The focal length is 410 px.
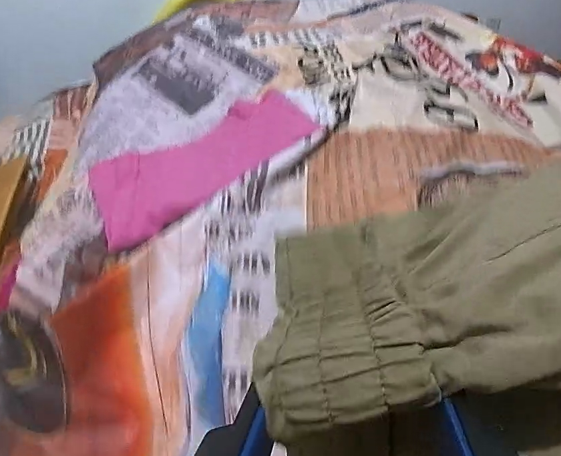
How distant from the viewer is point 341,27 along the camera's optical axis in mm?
647

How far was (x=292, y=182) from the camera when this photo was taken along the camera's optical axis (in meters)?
0.362

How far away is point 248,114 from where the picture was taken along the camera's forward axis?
482 mm

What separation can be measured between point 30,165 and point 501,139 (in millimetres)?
819

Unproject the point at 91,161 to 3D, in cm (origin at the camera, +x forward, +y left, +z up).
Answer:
(51.4, 25.8, 9.7)

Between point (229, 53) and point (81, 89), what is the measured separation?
44.8 cm

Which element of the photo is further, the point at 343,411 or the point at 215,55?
the point at 215,55

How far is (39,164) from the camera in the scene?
729 mm

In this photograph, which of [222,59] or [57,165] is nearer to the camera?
[222,59]

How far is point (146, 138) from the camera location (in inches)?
20.58

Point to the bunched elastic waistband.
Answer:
[348, 359]

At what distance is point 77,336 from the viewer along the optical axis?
265mm

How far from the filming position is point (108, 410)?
0.813ft

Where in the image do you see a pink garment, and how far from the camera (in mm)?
(202, 160), 455 mm

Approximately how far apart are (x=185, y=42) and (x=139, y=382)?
1.798 ft

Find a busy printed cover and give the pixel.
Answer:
[354,78]

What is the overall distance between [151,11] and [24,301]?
4.298 feet

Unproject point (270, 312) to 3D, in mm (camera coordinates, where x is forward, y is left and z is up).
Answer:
(265, 7, -55)

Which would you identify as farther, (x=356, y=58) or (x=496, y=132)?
(x=356, y=58)

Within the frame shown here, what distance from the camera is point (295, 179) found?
36.4 centimetres
